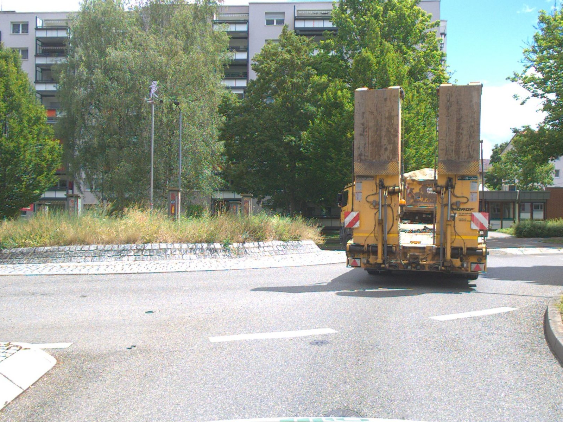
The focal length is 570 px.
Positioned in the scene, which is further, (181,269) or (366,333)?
(181,269)

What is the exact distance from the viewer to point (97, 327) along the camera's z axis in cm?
692

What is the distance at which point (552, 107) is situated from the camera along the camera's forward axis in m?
35.2

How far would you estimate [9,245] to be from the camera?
48.6ft

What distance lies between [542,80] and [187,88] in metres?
23.6

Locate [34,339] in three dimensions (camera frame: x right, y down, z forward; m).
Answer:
(-2.78, 1.38, 6.46)

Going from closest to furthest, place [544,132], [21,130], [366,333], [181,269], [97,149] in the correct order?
[366,333] < [181,269] < [21,130] < [544,132] < [97,149]

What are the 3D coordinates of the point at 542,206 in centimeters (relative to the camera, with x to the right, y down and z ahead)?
(2231, -35, 4799)

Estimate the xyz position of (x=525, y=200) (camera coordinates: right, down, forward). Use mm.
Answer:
(20729, -828, 47723)

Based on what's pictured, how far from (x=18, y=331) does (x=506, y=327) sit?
579 centimetres

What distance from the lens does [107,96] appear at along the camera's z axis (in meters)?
37.5

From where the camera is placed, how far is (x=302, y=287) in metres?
9.94

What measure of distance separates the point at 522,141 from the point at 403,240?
2850cm

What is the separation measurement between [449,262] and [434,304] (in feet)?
5.49

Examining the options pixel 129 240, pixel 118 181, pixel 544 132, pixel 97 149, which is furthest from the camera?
pixel 97 149

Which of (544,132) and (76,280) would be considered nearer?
(76,280)

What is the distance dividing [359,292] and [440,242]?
1.66 meters

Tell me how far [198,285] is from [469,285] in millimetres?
4919

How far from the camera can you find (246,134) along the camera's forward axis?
3533 centimetres

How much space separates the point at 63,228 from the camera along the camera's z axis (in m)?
14.7

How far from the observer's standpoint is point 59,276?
38.4ft

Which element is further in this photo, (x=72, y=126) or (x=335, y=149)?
(x=72, y=126)

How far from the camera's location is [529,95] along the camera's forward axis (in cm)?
3797
